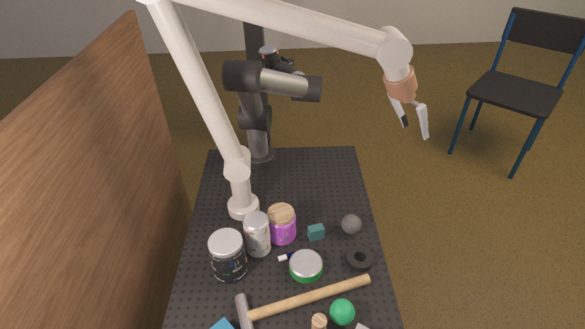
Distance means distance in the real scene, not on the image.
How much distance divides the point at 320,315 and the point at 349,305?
71mm

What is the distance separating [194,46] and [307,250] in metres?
0.564

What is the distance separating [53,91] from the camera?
648mm

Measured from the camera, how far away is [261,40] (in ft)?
6.254

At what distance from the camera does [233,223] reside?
1036mm

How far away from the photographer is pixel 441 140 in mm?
2475

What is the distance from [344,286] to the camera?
0.847 m

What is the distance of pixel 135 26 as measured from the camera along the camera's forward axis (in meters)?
1.012

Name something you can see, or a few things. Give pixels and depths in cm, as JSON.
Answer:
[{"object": "block", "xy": [316, 232], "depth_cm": 96.2}, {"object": "jar", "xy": [228, 255], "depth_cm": 81.0}, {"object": "can", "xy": [256, 234], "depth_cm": 87.4}]

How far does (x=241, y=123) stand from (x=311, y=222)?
1.258ft

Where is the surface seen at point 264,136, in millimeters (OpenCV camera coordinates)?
(-93, -96, 1178)

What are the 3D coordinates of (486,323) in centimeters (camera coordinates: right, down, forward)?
(81.2, 66.7, 146.7)

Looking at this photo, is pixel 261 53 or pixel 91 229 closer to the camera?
pixel 91 229

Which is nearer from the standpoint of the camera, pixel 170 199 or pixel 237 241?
pixel 237 241

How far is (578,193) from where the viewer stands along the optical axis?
2.051 meters

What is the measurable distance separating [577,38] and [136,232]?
7.808ft

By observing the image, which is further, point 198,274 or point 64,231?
point 198,274

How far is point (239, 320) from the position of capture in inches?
31.14
